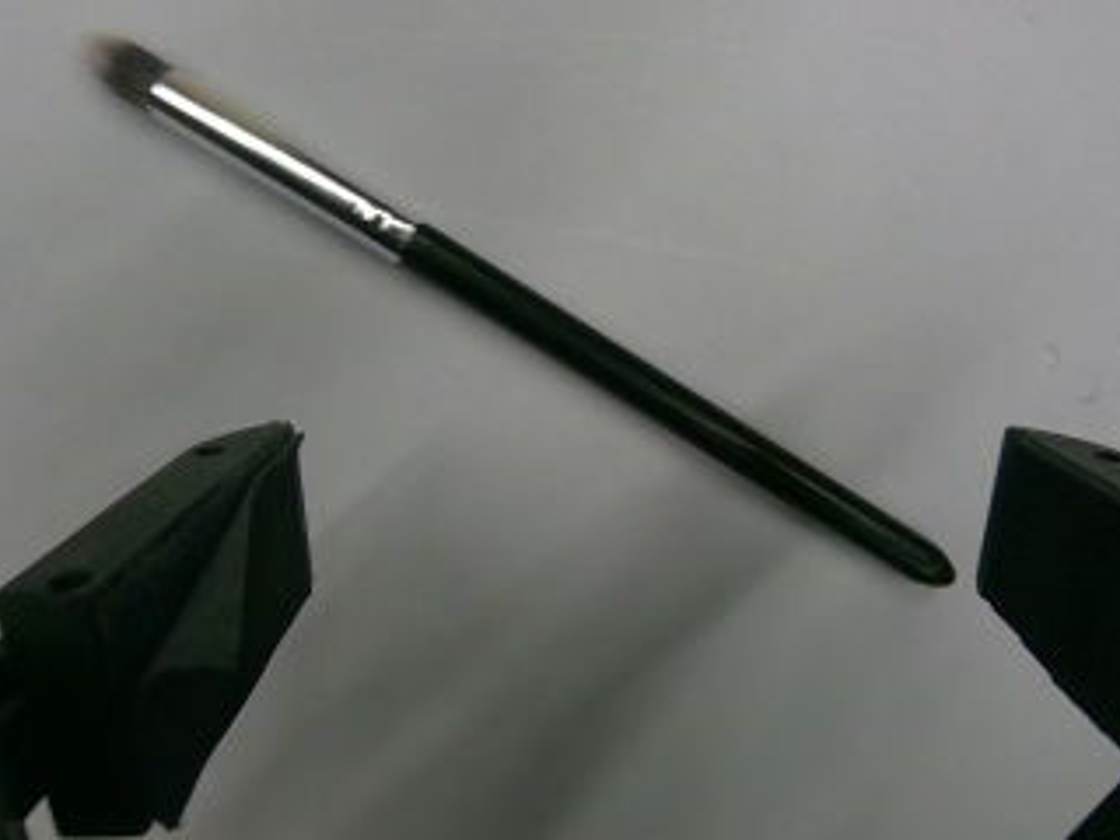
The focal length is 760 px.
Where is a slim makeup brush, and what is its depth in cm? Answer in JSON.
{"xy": [530, 316], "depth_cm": 11.9}
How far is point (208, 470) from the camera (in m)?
0.08
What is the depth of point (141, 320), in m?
0.11
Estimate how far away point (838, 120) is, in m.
0.12
